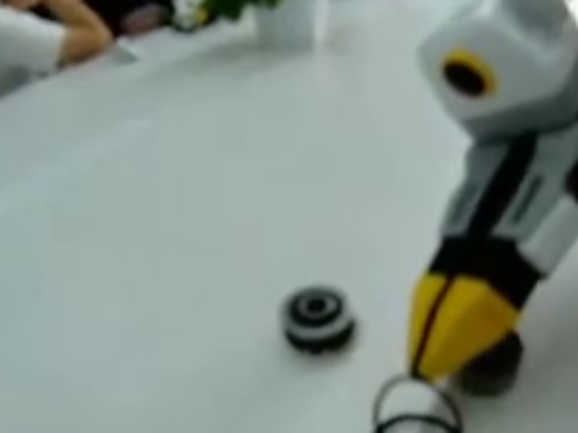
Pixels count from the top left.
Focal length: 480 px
* **lens-to-surface at (x=184, y=425) distance (metres):** 0.236
* **the surface at (x=73, y=341) distance from lens (metres):** 0.297
* **foreground pick, the surface at (x=486, y=294) vs the surface at (x=567, y=377):** surface at (x=486, y=294)
* **the surface at (x=222, y=253) vs the surface at (x=267, y=127) nearer:** surface at (x=222, y=253)
* **estimated 3D distance, the surface at (x=222, y=253) to the surface at (x=486, y=294) (metres):** 0.220
* **measured depth of the surface at (x=59, y=125) (metres):** 0.700
